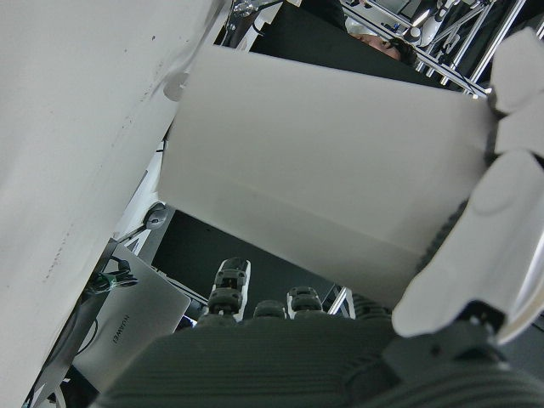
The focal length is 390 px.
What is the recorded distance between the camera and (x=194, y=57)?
1.444 feet

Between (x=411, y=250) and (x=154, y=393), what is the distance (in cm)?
7.2

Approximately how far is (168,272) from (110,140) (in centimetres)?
45.7

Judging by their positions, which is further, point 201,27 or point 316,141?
point 201,27

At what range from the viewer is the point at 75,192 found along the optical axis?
0.331 metres

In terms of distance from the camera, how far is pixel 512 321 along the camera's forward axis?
2.88 inches

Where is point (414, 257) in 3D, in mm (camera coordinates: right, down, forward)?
(39, 14, 108)

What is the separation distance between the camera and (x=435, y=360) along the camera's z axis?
68 mm

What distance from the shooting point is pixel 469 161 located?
0.102 m

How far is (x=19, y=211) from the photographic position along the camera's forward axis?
0.264 meters

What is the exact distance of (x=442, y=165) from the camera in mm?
102

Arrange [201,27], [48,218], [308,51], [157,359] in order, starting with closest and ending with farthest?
[157,359], [48,218], [201,27], [308,51]

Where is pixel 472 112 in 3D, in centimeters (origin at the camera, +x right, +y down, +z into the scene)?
(5.3, -2.5, 10.5)

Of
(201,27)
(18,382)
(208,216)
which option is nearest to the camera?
(208,216)

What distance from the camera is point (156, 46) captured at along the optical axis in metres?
0.332

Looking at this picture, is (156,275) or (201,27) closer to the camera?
(201,27)

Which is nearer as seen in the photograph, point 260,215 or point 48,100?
point 260,215

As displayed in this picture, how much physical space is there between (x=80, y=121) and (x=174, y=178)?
0.604 feet

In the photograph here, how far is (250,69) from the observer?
124mm

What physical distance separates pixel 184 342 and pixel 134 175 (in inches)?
15.87

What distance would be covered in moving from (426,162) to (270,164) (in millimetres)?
43

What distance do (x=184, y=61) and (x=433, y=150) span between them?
14.46 inches

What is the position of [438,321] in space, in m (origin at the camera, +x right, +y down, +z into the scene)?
(0.030, 0.021, 0.071)
